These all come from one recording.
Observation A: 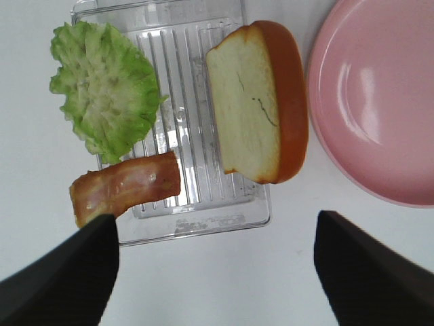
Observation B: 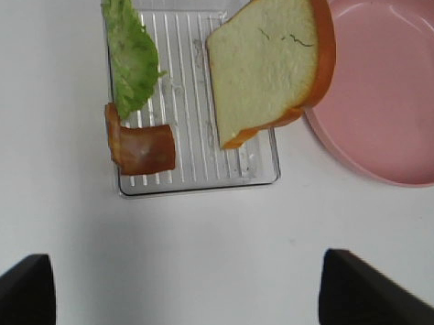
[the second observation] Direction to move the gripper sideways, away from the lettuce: right.
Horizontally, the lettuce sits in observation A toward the left.
